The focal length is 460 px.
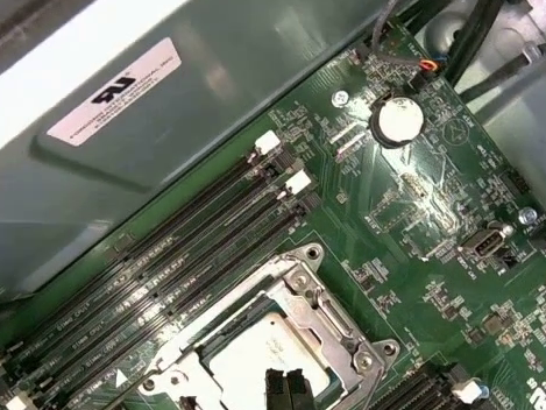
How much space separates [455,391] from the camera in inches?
7.64

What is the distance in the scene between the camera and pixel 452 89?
0.22 metres

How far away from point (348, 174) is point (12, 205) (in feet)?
0.47

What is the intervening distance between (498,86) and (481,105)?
1.3 centimetres

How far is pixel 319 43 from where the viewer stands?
0.19 meters

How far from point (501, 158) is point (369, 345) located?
0.10 metres

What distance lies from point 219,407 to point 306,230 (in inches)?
3.46

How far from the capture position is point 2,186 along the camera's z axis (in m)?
0.10

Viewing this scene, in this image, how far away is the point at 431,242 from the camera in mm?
213

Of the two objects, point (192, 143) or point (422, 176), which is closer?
point (192, 143)

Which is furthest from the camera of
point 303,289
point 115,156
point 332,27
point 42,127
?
point 303,289

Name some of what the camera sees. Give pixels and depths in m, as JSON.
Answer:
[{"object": "cpu", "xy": [268, 359], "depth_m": 0.199}]

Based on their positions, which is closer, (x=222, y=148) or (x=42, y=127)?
(x=42, y=127)

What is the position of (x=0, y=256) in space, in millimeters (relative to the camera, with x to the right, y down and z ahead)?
(-84, 16, 139)

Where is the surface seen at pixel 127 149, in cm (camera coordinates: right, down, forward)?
(-4.1, -1.6, 13.2)

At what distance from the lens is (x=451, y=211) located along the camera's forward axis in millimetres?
214

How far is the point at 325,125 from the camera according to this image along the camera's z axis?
212 mm

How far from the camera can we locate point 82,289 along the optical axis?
20.0 cm
